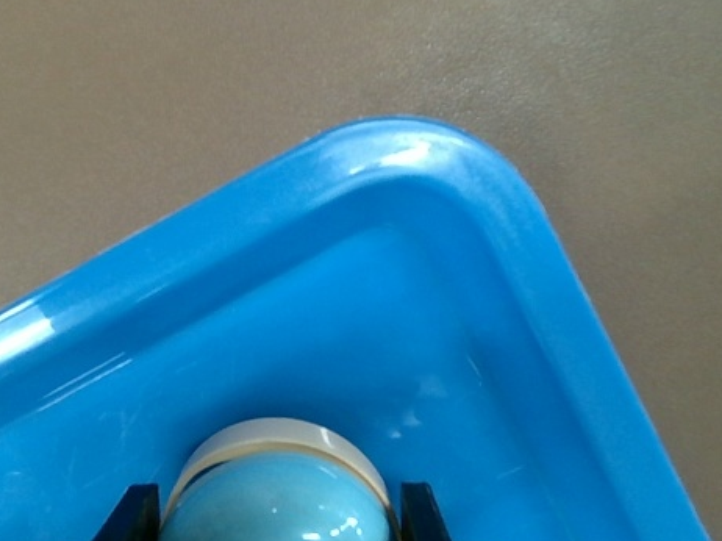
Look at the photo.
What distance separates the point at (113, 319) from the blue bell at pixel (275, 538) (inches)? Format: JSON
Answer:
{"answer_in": 2.3}
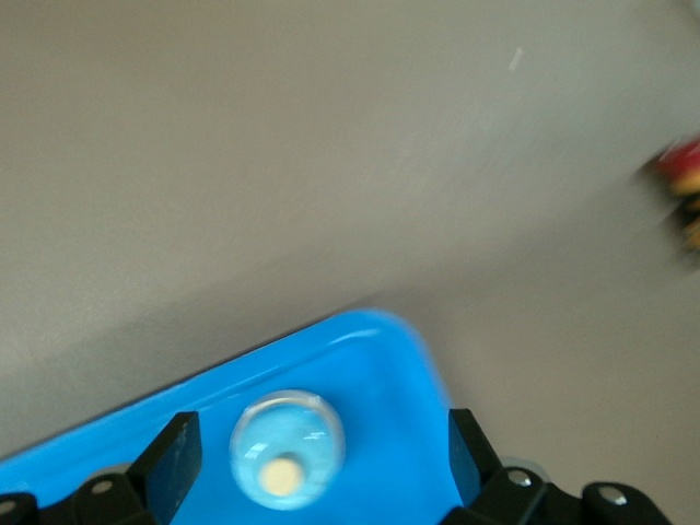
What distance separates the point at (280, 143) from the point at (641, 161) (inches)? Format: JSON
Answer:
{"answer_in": 9.0}
